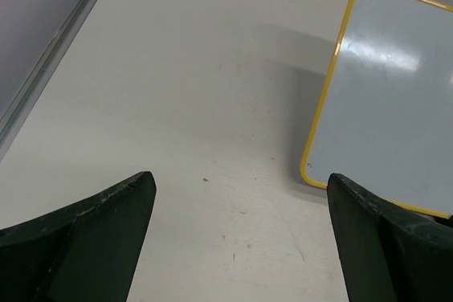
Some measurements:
Question: How far sideways must you move the gripper to be aligned with the whiteboard @ (413, 121)? Reply in plain English.
Answer: Measured left/right from the fingertips, the whiteboard @ (413, 121) sits 22.7 centimeters right.

Question: How far forward along the approach axis does the whiteboard @ (413, 121) sit relative to the gripper's fingertips? Reply in plain English.
Answer: The forward distance from the fingertips along the gripper's pointing direction to the whiteboard @ (413, 121) is 21.8 centimeters.

